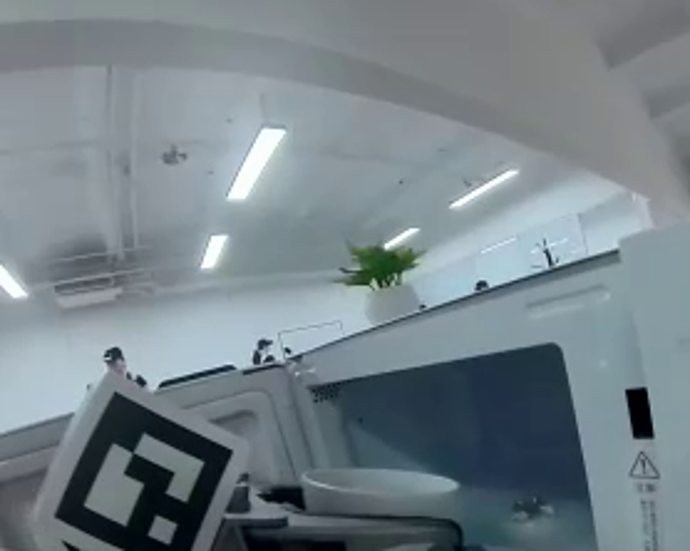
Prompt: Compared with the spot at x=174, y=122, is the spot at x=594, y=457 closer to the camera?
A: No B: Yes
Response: B: Yes

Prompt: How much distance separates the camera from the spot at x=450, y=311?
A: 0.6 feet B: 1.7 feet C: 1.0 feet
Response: A: 0.6 feet

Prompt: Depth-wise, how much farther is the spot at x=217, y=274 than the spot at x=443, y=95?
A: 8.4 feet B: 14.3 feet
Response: B: 14.3 feet

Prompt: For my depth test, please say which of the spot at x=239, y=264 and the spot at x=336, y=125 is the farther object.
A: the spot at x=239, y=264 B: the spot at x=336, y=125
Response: A: the spot at x=239, y=264

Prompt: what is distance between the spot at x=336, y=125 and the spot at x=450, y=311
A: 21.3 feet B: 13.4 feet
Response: B: 13.4 feet

